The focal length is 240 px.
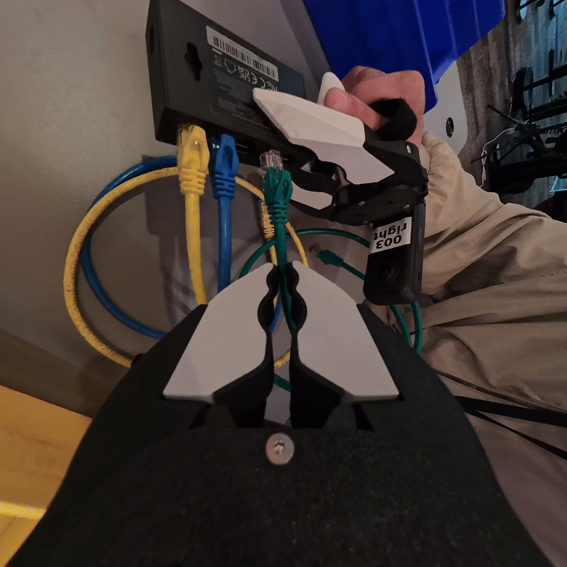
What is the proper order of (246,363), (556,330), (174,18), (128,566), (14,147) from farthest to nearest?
(556,330) > (14,147) > (174,18) > (246,363) > (128,566)

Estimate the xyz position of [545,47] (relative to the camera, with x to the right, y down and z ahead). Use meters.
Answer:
(3.172, -2.854, 2.879)

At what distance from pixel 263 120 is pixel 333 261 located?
0.190m

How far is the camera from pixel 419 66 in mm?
220

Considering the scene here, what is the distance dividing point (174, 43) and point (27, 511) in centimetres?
19.8

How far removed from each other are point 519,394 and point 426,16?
534 millimetres

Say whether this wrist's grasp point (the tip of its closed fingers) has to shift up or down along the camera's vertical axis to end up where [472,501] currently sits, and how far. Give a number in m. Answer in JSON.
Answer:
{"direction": "down", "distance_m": 0.051}

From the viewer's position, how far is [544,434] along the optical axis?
292 millimetres

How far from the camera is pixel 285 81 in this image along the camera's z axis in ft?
0.443

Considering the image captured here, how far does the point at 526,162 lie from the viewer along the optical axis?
2158 millimetres

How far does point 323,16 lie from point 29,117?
0.909ft

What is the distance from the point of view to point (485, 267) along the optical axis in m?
0.400

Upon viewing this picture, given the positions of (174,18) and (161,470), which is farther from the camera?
(174,18)

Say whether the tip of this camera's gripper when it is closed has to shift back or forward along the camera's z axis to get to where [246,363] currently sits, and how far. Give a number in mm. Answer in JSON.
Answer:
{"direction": "back", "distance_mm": 72}

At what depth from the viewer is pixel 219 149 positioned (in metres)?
0.110

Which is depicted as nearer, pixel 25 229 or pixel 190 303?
pixel 25 229

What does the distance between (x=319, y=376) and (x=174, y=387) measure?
0.130ft

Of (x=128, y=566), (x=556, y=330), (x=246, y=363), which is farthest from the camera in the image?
(x=556, y=330)

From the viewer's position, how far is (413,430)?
56 millimetres

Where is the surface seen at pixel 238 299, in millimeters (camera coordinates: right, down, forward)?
(-19, 6, 97)

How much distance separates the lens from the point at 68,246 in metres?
0.157

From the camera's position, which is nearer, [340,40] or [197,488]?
[197,488]

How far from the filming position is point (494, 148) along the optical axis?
234.3cm

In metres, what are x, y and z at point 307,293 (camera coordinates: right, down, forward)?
(0.010, 0.004, 0.100)

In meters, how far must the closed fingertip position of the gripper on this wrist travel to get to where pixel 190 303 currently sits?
0.118

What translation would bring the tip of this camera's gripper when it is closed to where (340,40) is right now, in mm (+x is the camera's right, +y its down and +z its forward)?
(61, -244, 106)

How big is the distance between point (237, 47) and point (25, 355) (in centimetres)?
22.8
